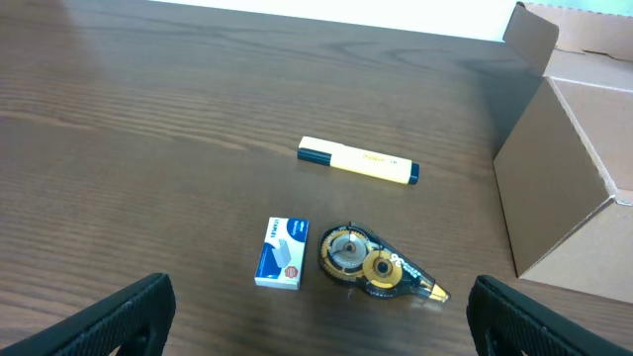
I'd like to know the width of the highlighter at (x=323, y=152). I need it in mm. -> 23
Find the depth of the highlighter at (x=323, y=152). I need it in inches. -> 12.1
